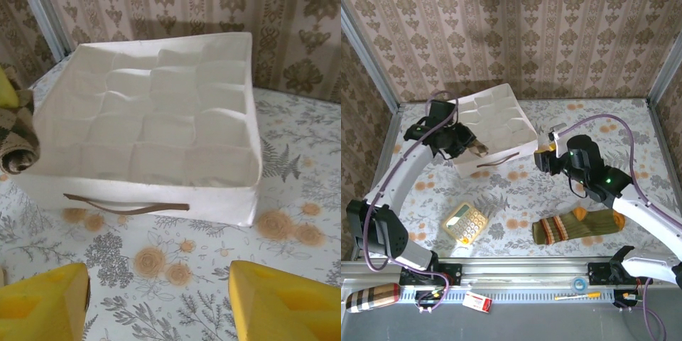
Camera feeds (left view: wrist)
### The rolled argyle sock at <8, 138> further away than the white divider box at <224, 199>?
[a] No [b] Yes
[a] No

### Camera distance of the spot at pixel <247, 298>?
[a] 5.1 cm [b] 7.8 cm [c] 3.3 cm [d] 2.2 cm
[b] 7.8 cm

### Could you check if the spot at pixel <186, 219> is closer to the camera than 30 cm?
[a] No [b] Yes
[a] No

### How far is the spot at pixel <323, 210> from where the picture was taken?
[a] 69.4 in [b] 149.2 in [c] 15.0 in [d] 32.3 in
[c] 15.0 in

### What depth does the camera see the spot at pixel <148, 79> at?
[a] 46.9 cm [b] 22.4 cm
[a] 46.9 cm

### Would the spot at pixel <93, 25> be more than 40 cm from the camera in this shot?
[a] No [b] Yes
[b] Yes

